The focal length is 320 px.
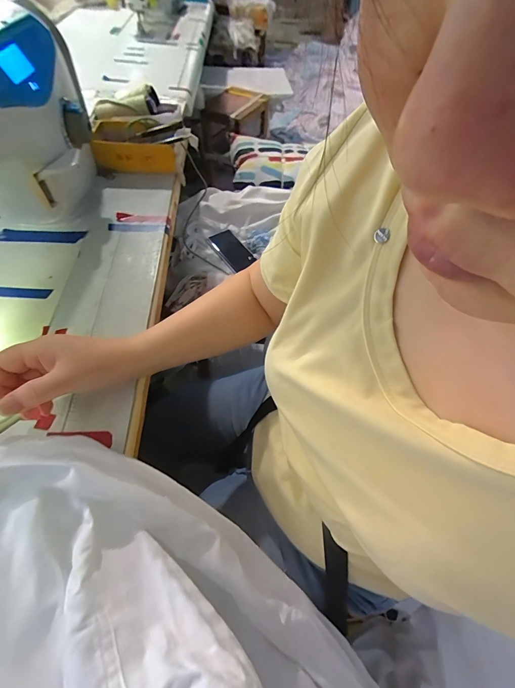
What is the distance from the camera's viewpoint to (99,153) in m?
0.575

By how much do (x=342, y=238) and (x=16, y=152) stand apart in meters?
0.426

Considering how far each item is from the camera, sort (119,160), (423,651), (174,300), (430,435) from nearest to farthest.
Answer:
(430,435)
(423,651)
(119,160)
(174,300)

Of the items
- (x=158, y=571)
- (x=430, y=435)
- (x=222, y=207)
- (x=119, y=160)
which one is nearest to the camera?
(x=430, y=435)

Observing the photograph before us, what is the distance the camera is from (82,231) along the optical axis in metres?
0.519

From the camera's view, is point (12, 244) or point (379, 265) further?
point (12, 244)

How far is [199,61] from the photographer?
1.248 m

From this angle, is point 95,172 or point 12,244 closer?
point 12,244

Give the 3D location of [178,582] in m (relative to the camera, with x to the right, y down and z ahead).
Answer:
(-0.064, 0.192, 0.260)

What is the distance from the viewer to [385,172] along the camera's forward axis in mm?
206

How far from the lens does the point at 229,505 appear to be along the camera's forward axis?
0.463m

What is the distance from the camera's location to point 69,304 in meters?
0.433

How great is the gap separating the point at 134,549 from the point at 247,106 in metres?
2.131

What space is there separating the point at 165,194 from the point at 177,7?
71.44 inches

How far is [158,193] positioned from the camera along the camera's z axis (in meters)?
0.593

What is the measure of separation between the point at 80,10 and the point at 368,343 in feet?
6.676

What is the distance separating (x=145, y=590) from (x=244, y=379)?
383 millimetres

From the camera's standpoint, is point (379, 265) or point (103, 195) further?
point (103, 195)

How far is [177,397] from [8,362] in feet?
1.469

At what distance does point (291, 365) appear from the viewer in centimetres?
27.0

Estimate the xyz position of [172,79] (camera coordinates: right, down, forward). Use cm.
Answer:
(-33.8, -105.4, 128.1)

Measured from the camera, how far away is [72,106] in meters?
0.472

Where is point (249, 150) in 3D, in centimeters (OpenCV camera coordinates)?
(-3.5, -81.7, 135.9)
